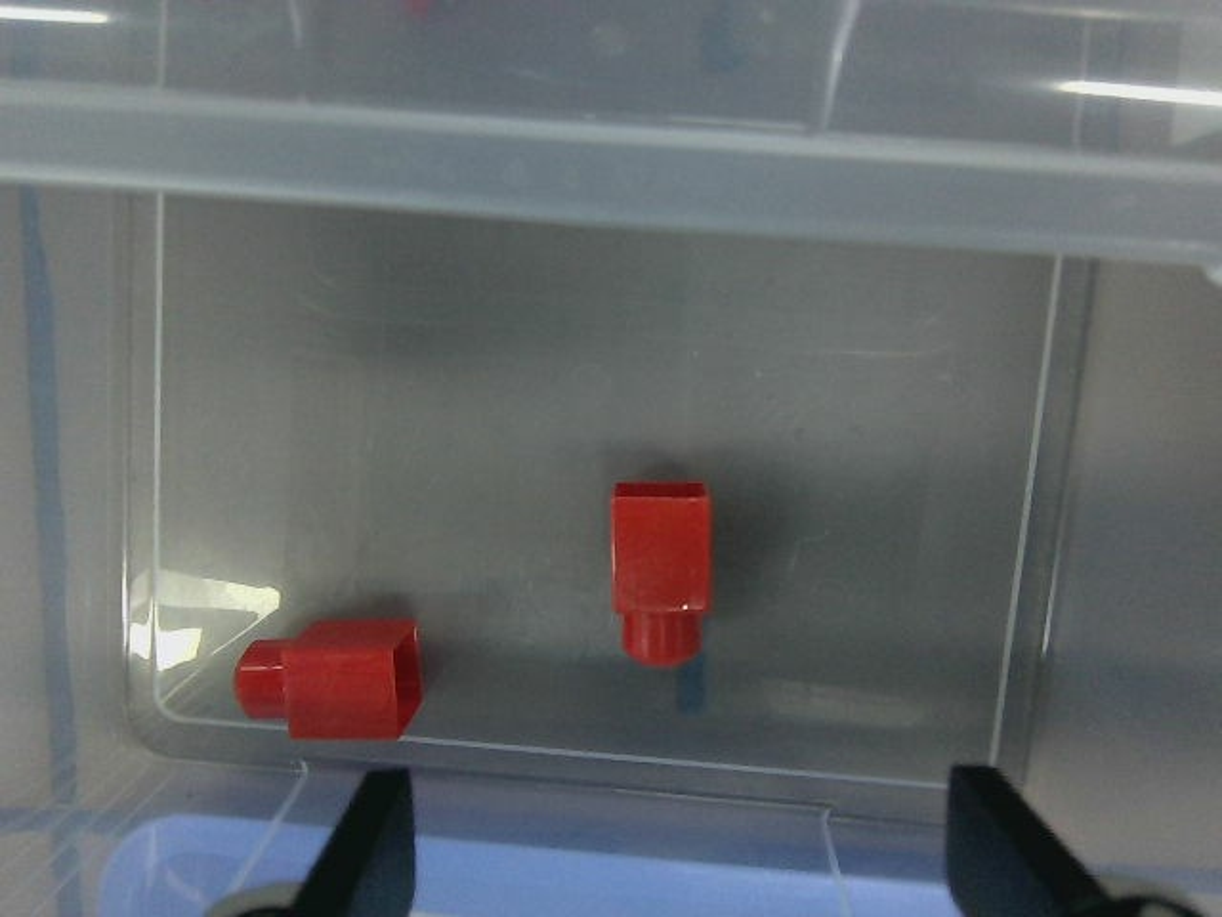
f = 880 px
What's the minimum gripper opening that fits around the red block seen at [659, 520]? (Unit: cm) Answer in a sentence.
The breadth of the red block seen at [659, 520] is about 2.9 centimeters.

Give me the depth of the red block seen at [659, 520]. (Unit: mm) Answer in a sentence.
Along the camera's viewing axis, the red block seen at [659, 520] is 271 millimeters out.

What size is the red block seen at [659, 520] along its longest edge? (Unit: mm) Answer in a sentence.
The physical length of the red block seen at [659, 520] comes to roughly 59 millimeters.

